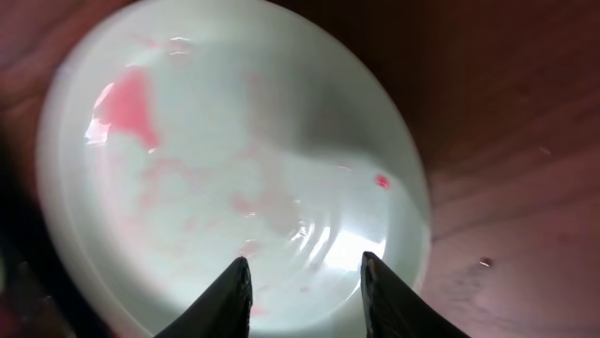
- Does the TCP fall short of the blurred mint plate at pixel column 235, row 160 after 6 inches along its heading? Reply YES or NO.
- NO
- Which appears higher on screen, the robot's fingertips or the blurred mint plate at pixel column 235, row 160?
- The blurred mint plate at pixel column 235, row 160
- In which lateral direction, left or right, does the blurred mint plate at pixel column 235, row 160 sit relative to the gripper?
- Left
